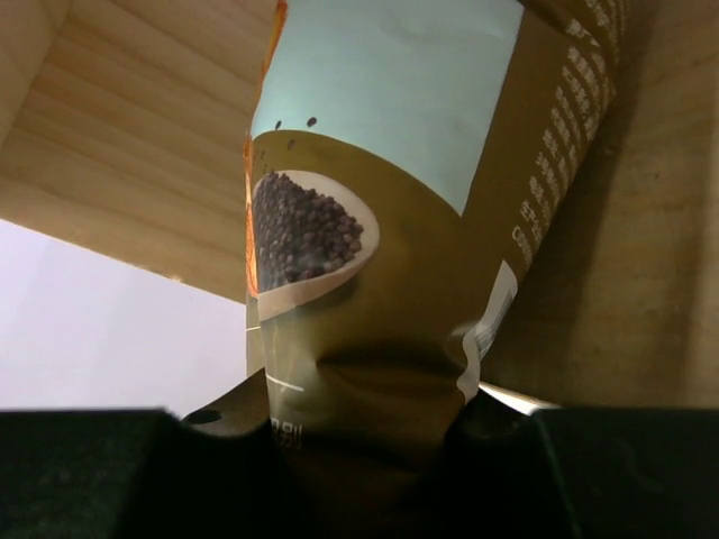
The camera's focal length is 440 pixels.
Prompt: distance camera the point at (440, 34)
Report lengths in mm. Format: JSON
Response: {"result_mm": 79}

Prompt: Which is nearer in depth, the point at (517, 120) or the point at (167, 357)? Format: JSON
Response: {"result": "point at (517, 120)"}

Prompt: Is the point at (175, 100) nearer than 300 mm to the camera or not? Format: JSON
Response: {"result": true}

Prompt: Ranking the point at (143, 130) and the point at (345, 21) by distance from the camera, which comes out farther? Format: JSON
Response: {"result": "point at (143, 130)"}

